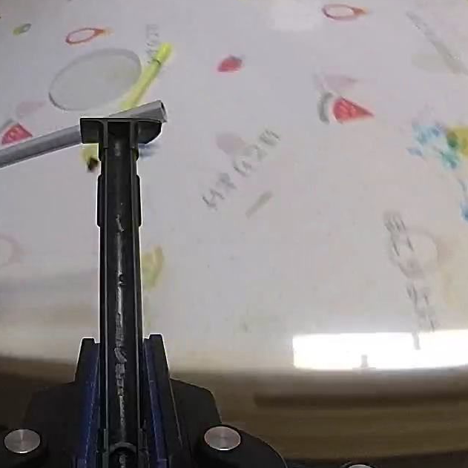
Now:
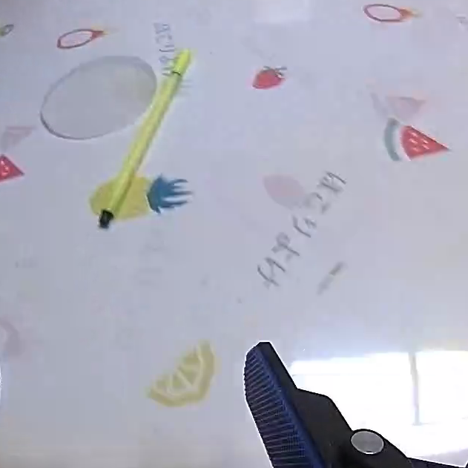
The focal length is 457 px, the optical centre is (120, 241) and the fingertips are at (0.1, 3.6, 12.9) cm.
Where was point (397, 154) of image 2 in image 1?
[328, 118]
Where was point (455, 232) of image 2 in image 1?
[370, 174]
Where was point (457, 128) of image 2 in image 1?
[386, 99]
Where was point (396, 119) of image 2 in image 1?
[331, 93]
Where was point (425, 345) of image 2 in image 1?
[335, 254]
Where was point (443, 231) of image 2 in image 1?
[359, 173]
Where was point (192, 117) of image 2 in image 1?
[165, 93]
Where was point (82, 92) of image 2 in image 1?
[83, 76]
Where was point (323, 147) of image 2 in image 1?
[265, 113]
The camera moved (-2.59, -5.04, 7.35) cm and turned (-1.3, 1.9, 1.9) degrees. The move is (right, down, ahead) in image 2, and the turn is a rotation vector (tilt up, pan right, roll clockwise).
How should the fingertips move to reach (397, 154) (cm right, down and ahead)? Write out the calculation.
In image 1: (328, 118)
Lens distortion: too large to triangulate
Estimated depth ≈ 23.2 cm
Right of the camera ≈ 16.5 cm
Down from the camera ≈ -5.1 cm
Offset = (right, down, depth) - fingertips = (16.5, -5.1, 23.2) - (0.1, 3.6, 12.9) = (16.4, -8.7, 10.3) cm
Between the fingers? no
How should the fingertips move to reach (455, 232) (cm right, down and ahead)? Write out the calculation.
In image 1: (370, 174)
Lens distortion: too large to triangulate
Estimated depth ≈ 19.7 cm
Right of the camera ≈ 18.0 cm
Down from the camera ≈ -0.5 cm
Offset = (right, down, depth) - fingertips = (18.0, -0.5, 19.7) - (0.1, 3.6, 12.9) = (17.9, -4.1, 6.8) cm
Between the fingers? no
